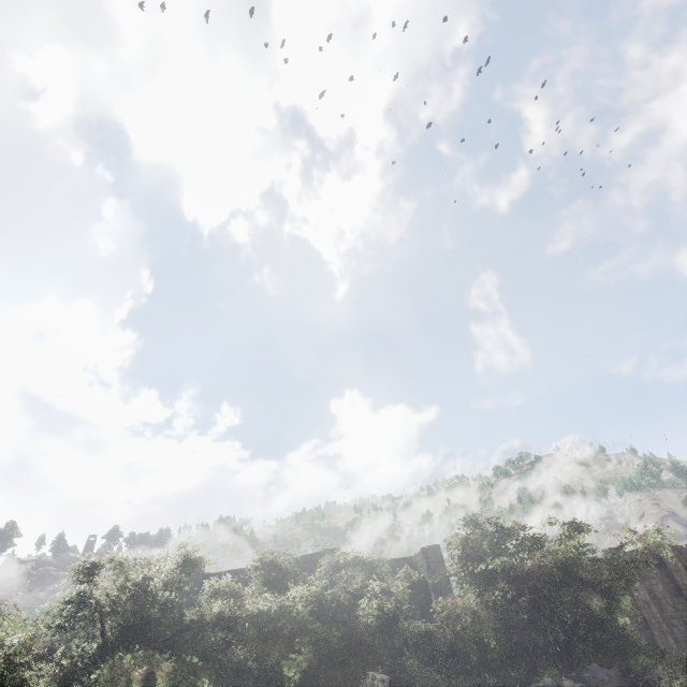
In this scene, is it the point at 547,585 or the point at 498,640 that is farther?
the point at 498,640

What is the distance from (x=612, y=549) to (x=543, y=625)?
23.5 meters

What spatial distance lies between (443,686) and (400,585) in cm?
574

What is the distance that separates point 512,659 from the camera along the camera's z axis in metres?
17.8

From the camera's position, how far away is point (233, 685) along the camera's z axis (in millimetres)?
13031

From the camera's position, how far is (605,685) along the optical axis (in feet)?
43.1

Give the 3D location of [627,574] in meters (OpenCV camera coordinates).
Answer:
(13.34, 10.87, 16.14)

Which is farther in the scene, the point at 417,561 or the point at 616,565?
the point at 417,561

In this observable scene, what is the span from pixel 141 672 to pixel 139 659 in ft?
3.05

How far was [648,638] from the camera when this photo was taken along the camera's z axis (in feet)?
94.2

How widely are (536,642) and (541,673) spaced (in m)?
3.80

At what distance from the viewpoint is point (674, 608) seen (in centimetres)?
2978

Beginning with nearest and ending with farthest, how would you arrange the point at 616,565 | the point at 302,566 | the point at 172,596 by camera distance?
the point at 172,596
the point at 616,565
the point at 302,566

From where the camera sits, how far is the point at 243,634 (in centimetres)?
1228

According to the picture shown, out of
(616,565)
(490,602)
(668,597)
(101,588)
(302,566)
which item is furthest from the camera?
(668,597)

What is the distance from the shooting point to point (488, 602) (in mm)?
15477

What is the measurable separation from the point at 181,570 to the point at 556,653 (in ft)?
56.4

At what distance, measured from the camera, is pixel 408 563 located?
33812 millimetres

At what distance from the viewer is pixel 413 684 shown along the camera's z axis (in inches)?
591

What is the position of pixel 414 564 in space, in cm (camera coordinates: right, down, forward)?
(688, 2125, 3309)

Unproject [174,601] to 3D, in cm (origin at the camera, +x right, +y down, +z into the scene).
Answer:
(-677, 1033, 1375)

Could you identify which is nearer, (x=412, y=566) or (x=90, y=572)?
(x=90, y=572)

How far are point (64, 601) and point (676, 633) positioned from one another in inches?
1730
